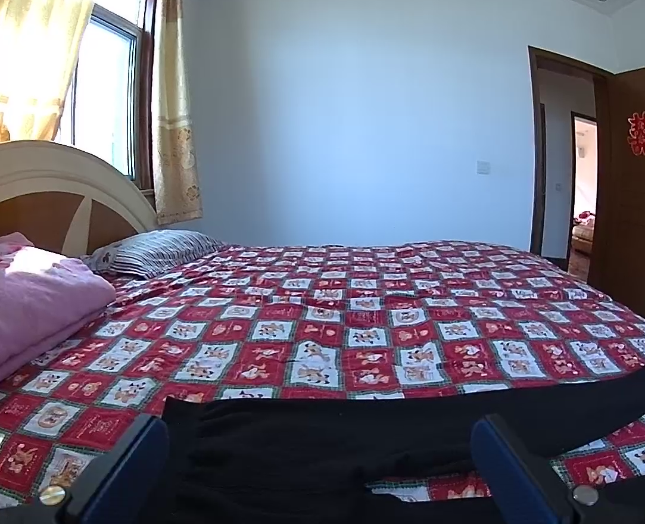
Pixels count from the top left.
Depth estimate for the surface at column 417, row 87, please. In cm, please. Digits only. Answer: 233.1
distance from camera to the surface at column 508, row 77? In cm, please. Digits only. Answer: 223.9
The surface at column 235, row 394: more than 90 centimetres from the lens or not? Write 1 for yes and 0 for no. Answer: 0
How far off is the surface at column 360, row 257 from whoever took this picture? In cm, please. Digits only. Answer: 147.6
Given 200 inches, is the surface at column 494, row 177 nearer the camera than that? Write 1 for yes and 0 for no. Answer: 1
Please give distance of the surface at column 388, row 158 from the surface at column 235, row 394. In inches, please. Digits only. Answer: 88.4
